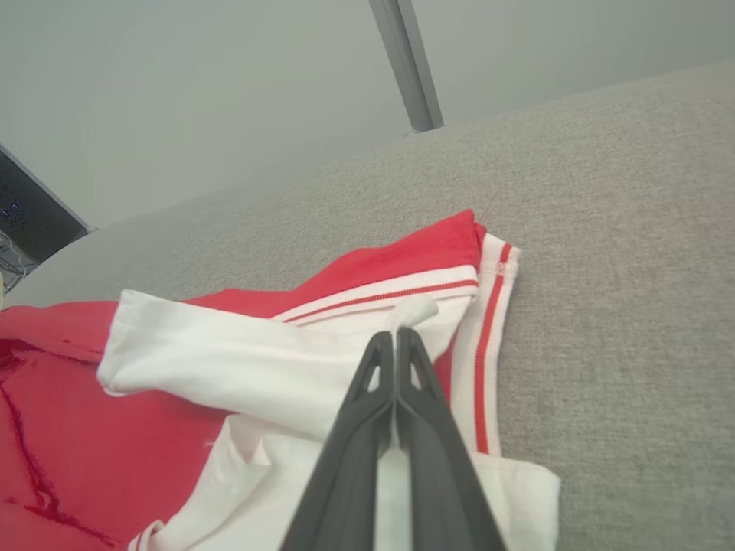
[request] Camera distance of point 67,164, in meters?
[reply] 0.966 m
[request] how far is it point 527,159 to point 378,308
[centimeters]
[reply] 15.8 cm
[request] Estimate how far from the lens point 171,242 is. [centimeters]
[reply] 38.1 cm
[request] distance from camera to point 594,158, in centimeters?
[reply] 21.2 cm
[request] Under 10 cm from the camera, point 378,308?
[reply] No
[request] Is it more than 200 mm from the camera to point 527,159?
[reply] Yes
